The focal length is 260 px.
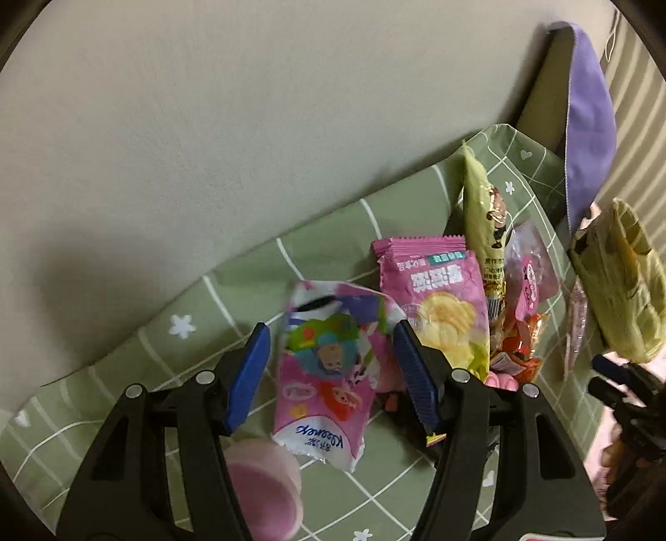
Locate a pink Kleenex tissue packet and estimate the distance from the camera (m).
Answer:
(328, 374), 0.124 m

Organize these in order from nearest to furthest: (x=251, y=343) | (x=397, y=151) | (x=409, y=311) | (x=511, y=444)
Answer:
(x=511, y=444) → (x=251, y=343) → (x=409, y=311) → (x=397, y=151)

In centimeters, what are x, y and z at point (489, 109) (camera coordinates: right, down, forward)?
(14.8, -14.4, 16.8)

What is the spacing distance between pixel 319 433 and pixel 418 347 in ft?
0.255

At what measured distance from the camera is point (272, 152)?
95mm

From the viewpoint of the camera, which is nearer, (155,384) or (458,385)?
(458,385)

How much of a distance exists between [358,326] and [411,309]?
0.027m

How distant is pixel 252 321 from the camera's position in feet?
0.436

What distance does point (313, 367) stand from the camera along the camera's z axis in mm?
126

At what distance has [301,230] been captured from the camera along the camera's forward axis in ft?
0.422

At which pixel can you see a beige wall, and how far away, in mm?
(207, 124), 69 mm

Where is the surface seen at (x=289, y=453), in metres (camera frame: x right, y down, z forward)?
(-0.024, 0.112, 0.121)

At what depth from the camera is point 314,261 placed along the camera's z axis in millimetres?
134

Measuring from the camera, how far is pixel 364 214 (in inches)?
5.04

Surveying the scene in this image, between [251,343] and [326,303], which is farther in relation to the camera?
[326,303]

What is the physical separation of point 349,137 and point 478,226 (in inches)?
3.45

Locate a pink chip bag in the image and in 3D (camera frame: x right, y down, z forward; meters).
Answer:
(437, 300), at (0.055, 0.017, 0.120)

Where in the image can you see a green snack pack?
[485, 207]

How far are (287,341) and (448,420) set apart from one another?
0.093m

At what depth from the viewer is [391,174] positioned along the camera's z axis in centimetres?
16.1

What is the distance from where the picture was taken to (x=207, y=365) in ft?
0.399
